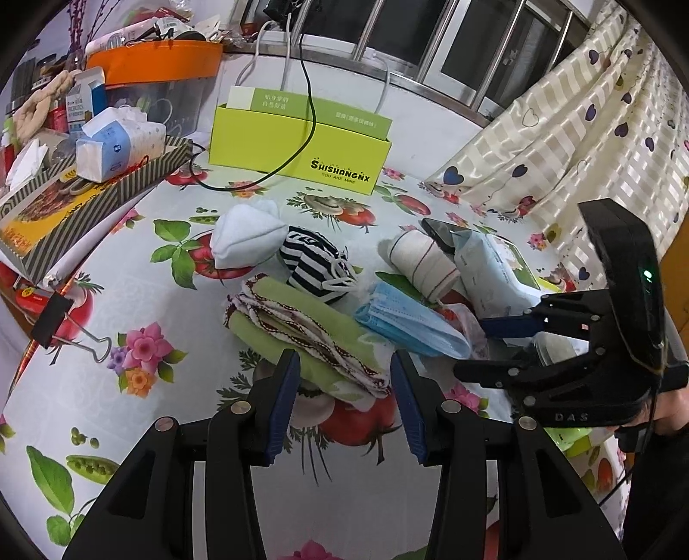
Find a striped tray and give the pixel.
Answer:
(85, 198)

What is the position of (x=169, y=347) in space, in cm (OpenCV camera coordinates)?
(-11.8, 4.0, 14.9)

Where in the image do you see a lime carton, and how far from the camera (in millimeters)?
(296, 147), 346 millimeters

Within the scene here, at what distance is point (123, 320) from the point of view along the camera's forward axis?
5.75 inches

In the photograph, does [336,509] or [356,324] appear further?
[356,324]

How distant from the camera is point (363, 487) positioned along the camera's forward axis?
127 mm

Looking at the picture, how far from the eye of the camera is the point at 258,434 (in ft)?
0.227

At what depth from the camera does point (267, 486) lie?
113mm

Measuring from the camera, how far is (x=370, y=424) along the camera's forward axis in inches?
6.27

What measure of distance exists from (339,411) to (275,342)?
6.2cm

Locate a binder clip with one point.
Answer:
(55,319)

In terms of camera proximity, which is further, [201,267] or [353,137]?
[353,137]

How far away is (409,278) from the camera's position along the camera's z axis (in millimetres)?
266

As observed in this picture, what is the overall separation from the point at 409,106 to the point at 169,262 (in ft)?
1.737

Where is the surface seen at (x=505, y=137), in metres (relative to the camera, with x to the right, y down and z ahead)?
(0.370, -0.345, 0.445)

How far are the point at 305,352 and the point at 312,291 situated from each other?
2.17 inches

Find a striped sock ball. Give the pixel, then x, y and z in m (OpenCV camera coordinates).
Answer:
(314, 263), at (-0.021, -0.019, 0.194)

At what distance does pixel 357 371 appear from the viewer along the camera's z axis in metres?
0.149

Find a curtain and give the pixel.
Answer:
(560, 142)

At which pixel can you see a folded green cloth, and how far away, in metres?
(301, 319), 0.151 metres

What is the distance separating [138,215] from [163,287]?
121mm

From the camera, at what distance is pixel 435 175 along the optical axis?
0.551 metres
